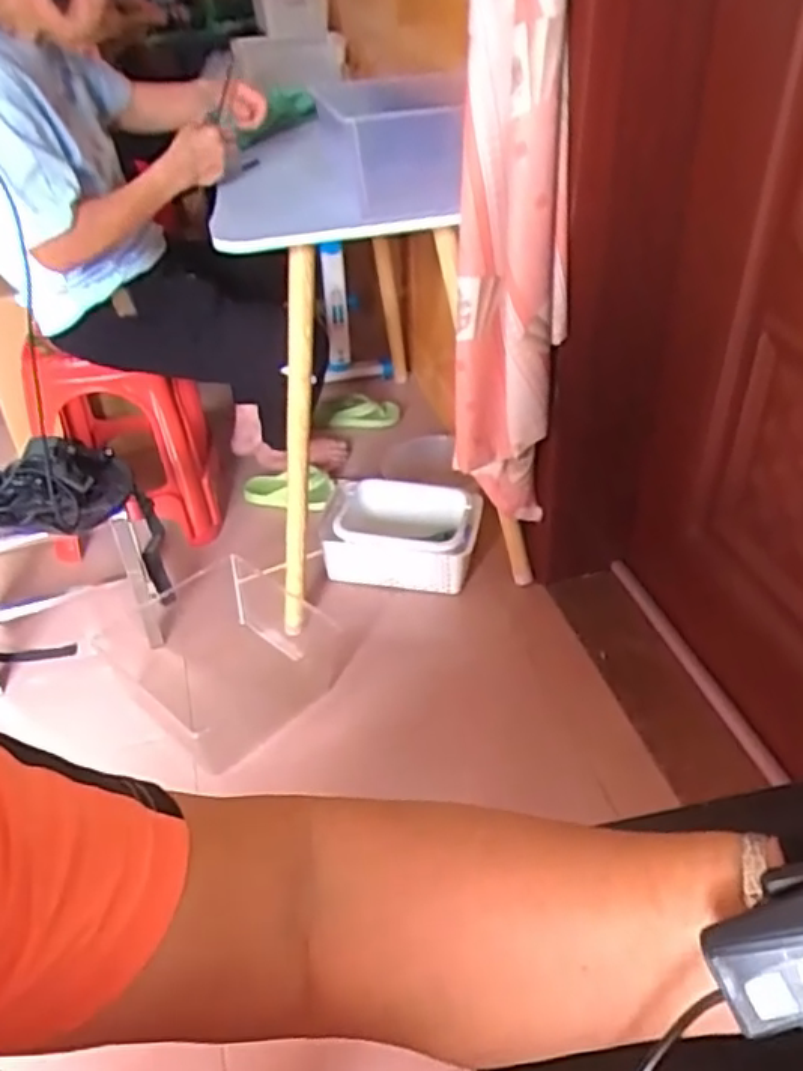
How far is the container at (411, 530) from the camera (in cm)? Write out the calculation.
Edge pixels: (323, 528), (475, 546)
True size ≈ 31.2 cm
Size in pixels = √((475 - 323)² + (546 - 528)²) = 153 px
Focal length ≈ 830 px
Distance from the camera = focal length · true size / size in pixels = 830 · 31.2 / 153 = 169.3 cm
